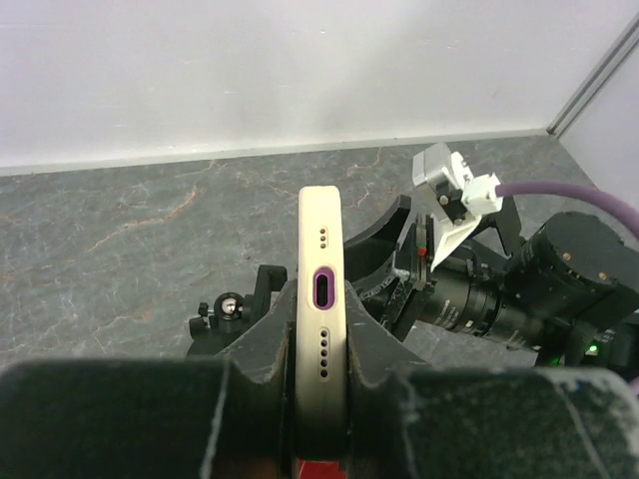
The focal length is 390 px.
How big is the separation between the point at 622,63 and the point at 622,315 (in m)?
0.74

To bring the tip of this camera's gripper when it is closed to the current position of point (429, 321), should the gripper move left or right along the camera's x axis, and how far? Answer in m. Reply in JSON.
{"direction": "right", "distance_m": 0.031}

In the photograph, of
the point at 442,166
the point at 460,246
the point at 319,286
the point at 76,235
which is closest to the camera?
the point at 319,286

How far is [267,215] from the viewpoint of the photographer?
0.60m

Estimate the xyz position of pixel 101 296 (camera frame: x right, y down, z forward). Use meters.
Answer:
(-0.284, 0.071, 0.492)

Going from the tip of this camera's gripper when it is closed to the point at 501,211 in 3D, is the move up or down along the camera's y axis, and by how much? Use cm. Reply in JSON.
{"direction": "up", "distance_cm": 5.8}

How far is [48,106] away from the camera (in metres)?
0.54

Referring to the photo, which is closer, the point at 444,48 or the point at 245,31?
the point at 245,31

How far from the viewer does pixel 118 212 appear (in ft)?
1.86

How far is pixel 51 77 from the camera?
0.51m

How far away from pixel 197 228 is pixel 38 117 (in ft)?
0.88

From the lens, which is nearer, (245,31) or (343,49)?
(245,31)

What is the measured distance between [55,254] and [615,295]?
23.70 inches

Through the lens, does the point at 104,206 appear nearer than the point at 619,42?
Yes

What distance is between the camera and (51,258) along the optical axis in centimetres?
51.0

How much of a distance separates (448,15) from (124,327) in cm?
63.7

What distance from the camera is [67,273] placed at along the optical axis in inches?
19.75

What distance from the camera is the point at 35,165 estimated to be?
59.1 cm

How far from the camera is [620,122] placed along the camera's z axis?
2.486 ft

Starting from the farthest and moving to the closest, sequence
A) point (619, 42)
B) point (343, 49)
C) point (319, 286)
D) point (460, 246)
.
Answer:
point (619, 42) > point (343, 49) > point (460, 246) > point (319, 286)

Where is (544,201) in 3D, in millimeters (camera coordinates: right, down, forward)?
(410, -74, 726)

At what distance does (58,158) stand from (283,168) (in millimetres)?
348

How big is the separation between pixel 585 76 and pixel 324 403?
0.95 meters

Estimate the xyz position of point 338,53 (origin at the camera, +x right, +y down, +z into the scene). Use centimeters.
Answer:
(2.1, -28.7, 59.5)

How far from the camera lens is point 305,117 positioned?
0.68m

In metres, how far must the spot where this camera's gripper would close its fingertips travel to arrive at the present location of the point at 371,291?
0.13

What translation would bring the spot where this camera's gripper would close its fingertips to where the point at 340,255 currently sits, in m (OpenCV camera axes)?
(0.006, -0.015, -0.049)
